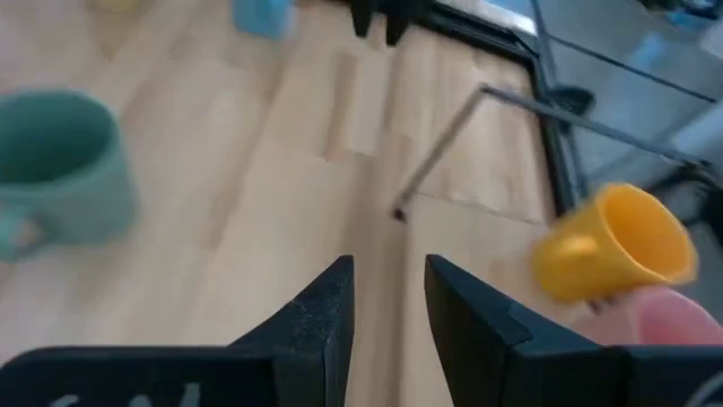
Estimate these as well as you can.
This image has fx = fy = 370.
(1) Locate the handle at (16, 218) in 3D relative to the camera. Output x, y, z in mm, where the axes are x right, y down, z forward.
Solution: (-214, 8, 224)
